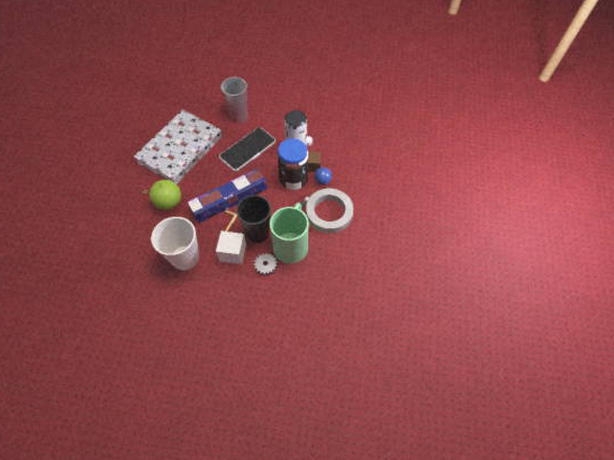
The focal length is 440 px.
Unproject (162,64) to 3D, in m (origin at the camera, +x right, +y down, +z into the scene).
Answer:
(-0.431, -0.493, 1.318)

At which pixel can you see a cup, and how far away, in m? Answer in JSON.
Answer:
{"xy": [254, 214], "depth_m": 1.015}

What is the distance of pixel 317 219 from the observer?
103.0 centimetres

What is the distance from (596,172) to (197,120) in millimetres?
1055

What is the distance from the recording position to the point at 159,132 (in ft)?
3.902

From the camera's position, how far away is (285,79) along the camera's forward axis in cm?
129.2

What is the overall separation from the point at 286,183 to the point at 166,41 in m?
0.673

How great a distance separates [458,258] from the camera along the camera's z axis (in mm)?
1011

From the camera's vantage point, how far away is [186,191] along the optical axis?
1095mm

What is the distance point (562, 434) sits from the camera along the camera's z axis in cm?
82.8

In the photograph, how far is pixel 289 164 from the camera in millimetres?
1013

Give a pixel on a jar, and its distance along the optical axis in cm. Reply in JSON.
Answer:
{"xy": [292, 163], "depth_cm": 100.7}

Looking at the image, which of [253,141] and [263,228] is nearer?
[263,228]

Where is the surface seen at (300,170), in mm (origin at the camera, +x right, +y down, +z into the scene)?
(-15, -140, 1033)

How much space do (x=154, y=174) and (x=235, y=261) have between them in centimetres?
33.5

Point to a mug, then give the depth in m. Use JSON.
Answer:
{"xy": [289, 228], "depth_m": 1.019}

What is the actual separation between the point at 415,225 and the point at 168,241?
1.889 ft

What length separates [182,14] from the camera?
143.4cm

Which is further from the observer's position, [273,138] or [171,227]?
[273,138]

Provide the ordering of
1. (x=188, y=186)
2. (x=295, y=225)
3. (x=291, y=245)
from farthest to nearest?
(x=188, y=186)
(x=295, y=225)
(x=291, y=245)
